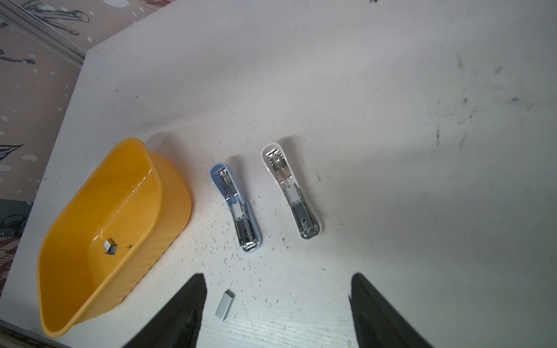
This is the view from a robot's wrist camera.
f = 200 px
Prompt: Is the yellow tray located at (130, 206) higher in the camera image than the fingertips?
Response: Yes.

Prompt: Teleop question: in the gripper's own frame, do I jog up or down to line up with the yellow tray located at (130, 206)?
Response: Down.

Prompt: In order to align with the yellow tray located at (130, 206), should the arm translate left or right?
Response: Left.

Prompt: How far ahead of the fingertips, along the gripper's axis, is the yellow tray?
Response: 22.2 cm.

